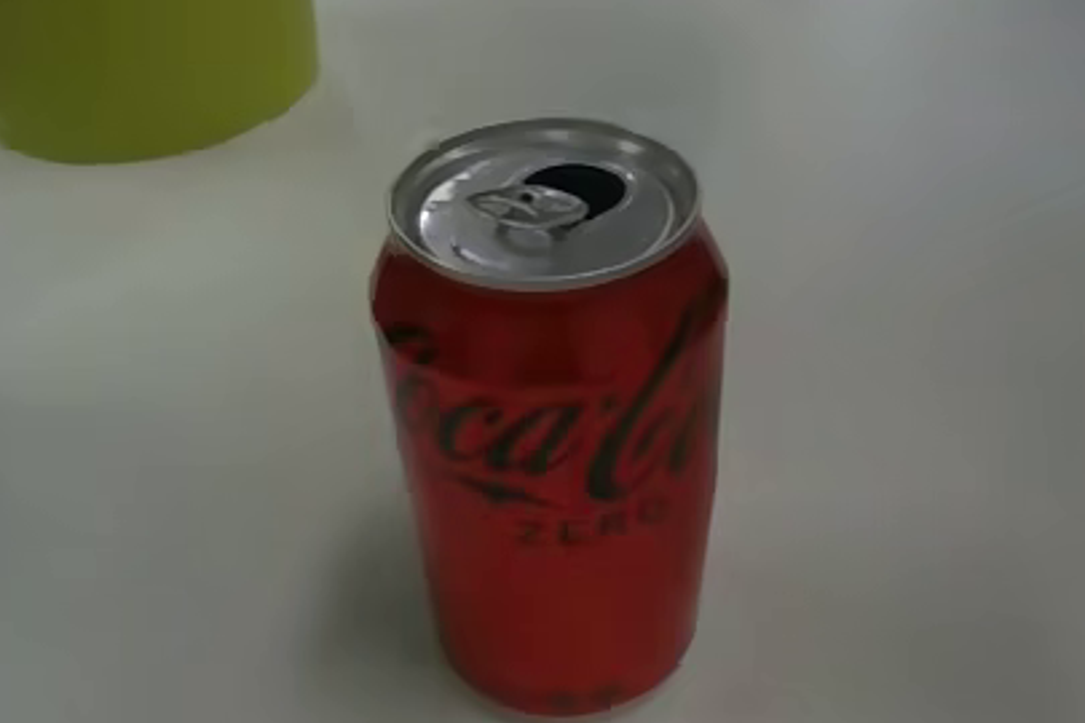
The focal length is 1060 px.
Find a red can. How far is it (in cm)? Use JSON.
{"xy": [553, 346], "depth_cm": 17.1}
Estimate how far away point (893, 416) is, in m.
0.324
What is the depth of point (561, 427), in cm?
18.0
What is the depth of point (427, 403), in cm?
18.4
